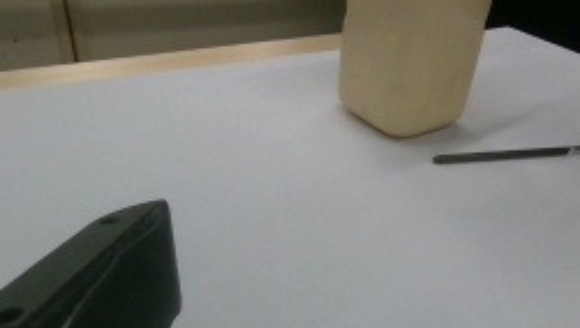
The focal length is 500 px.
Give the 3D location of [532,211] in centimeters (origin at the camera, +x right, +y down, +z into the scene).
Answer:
(15.1, 2.9, 29.3)

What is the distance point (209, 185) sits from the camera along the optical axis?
0.993ft

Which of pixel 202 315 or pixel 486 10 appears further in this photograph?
pixel 486 10

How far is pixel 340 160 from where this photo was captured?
0.336m

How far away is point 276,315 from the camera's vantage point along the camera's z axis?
21.8cm

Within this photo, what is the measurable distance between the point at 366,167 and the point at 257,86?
146 millimetres

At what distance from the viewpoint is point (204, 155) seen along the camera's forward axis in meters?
0.332

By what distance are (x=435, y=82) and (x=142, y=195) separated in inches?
8.01

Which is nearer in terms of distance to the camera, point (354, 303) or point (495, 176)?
point (354, 303)

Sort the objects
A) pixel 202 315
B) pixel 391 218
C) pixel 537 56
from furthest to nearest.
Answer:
pixel 537 56 → pixel 391 218 → pixel 202 315

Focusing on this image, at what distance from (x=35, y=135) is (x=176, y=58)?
8.42 inches

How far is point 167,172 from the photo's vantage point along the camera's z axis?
0.314 meters

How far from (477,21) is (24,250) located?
30.0cm

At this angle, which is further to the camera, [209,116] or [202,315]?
[209,116]

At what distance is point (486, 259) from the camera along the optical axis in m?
0.253

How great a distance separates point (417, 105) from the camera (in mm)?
347

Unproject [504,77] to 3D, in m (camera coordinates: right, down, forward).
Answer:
(0.223, -0.090, 0.497)

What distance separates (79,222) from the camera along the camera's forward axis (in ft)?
0.885

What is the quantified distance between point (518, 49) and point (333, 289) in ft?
1.582

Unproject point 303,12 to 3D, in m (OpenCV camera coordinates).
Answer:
(0.056, -0.528, 1.789)

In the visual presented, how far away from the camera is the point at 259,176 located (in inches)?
12.33

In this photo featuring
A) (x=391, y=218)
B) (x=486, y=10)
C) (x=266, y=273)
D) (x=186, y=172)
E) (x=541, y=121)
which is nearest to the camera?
(x=266, y=273)

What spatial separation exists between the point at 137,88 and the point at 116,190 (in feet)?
0.468
